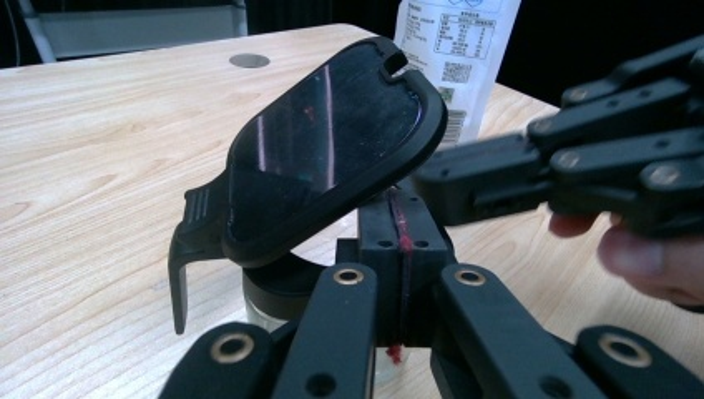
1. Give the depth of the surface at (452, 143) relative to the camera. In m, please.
Looks like 0.319m.
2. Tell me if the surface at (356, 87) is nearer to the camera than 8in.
Yes
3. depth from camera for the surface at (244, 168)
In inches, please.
Its depth is about 4.7in.
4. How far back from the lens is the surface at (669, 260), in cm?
The camera is 10.5cm from the surface at (669, 260).
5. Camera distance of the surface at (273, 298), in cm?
9.9cm, roughly.
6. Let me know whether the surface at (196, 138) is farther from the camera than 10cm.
Yes
